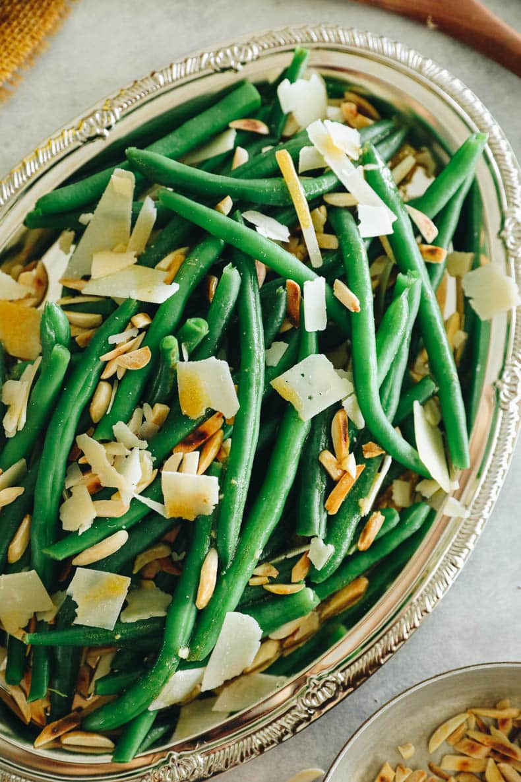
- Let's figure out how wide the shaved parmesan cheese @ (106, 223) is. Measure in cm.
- 1.4cm
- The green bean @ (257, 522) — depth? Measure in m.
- 0.331m
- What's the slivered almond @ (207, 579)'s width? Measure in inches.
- 0.2in
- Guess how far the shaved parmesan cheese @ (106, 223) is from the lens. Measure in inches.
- 13.8in
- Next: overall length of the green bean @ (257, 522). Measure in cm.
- 10.4cm
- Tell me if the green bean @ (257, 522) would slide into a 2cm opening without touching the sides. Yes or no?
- Yes
